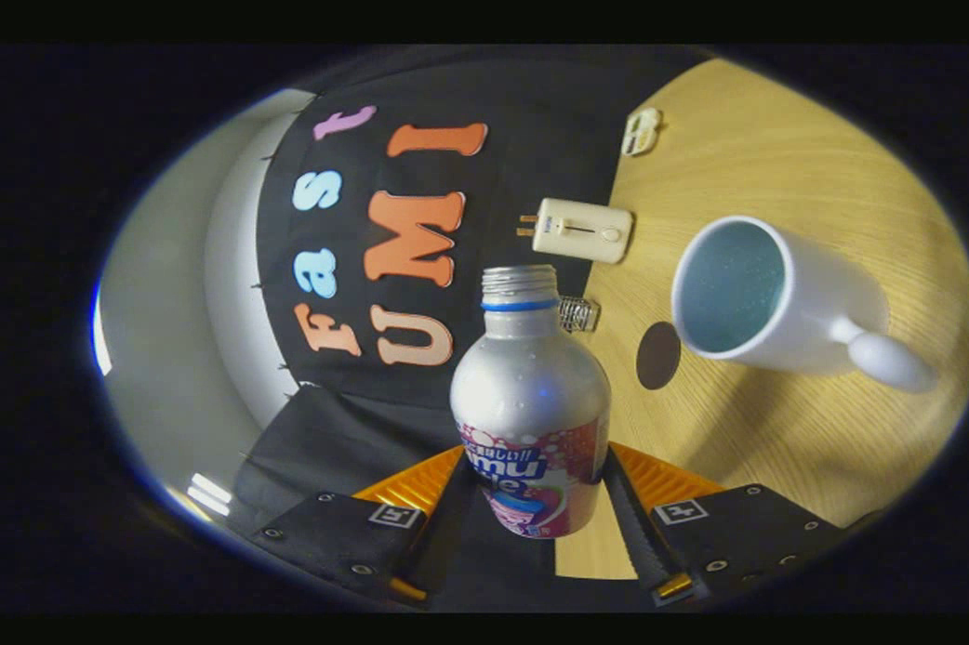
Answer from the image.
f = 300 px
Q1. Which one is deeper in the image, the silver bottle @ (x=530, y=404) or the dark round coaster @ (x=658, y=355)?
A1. The dark round coaster.

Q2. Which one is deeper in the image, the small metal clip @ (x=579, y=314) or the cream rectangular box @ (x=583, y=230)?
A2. The small metal clip.

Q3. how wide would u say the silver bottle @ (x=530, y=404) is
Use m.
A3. Roughly 0.060 metres.

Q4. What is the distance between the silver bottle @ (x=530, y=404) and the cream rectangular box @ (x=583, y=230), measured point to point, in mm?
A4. Roughly 447 millimetres.

